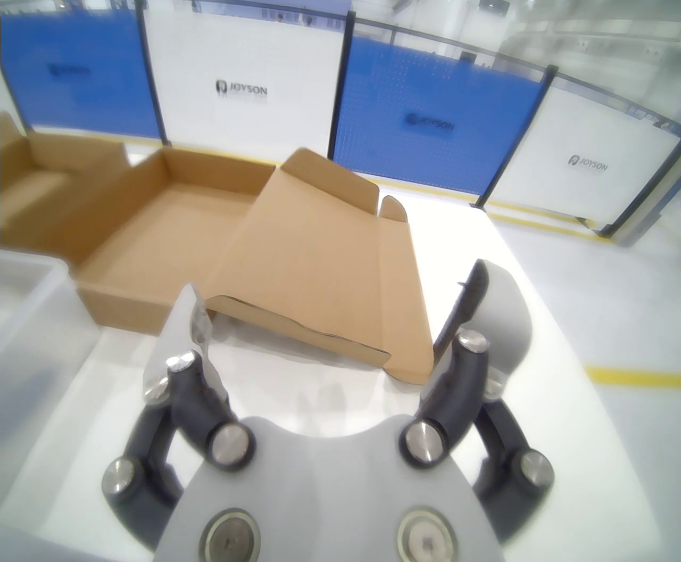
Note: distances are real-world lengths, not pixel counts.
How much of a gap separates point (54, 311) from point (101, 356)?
7.7 centimetres

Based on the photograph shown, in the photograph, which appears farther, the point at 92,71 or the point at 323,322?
the point at 92,71

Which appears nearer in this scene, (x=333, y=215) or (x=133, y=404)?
(x=133, y=404)

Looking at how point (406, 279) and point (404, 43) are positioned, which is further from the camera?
point (404, 43)

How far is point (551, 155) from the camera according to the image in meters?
2.12

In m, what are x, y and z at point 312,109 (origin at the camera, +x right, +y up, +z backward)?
(-0.161, 1.321, -2.024)

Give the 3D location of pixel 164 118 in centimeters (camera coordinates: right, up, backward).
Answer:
(-147.0, 136.0, -216.3)

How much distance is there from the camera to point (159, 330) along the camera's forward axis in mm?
267

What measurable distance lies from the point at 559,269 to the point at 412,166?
1.50m

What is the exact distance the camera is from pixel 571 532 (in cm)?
19.8

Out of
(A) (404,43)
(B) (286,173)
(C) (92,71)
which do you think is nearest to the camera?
(B) (286,173)

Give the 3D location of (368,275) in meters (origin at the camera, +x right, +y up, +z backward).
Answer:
(0.051, -0.003, -0.362)

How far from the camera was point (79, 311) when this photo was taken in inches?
9.19

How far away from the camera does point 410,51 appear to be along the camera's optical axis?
5.623 feet

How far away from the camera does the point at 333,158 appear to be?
2.28 meters

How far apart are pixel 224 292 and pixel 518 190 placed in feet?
9.75

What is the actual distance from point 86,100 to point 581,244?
4737 mm

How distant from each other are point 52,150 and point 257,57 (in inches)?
76.04

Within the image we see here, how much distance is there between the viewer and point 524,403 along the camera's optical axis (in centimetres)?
28.1

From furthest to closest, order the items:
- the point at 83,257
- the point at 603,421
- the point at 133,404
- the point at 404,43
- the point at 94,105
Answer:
the point at 94,105 → the point at 404,43 → the point at 83,257 → the point at 603,421 → the point at 133,404

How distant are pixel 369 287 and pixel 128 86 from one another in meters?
2.85

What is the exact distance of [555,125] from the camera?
1957 millimetres

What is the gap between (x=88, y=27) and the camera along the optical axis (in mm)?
1682
